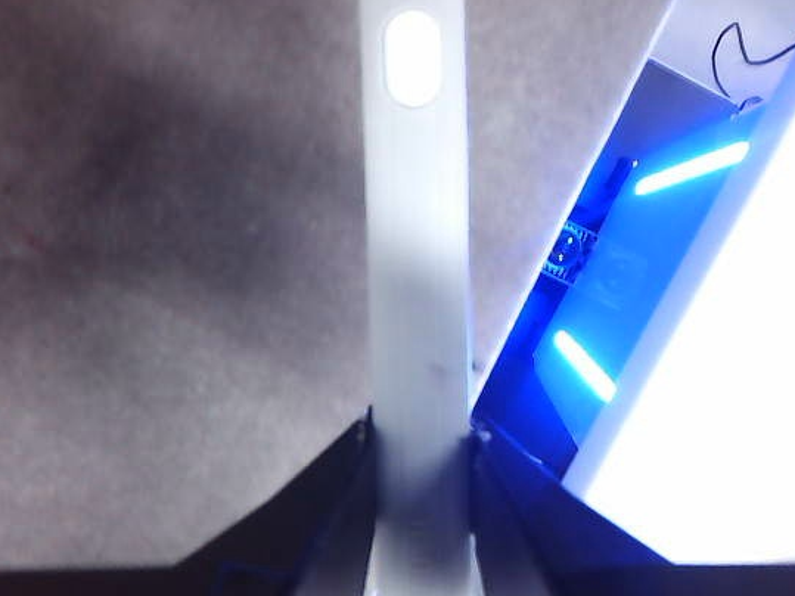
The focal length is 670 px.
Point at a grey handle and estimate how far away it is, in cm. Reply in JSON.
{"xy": [419, 314], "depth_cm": 11.4}
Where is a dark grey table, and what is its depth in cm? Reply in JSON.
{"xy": [132, 286], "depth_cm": 21.0}
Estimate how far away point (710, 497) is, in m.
0.236
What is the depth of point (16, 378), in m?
0.211
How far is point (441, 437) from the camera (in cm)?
11.5
